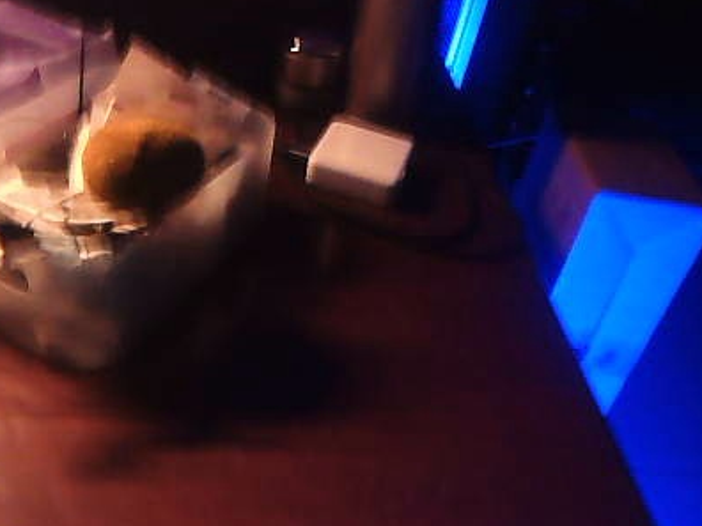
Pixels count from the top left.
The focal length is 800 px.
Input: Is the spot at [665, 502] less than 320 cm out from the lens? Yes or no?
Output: Yes.
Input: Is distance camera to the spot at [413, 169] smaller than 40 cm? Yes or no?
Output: No.
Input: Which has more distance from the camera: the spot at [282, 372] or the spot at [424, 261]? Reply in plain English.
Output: Looking at the spot at [424, 261] and the spot at [282, 372], the one further back is the spot at [424, 261].
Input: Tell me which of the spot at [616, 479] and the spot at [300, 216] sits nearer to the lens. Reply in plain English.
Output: Comparing how far the spot at [616, 479] and the spot at [300, 216] are from the camera, the nearer is the spot at [616, 479].
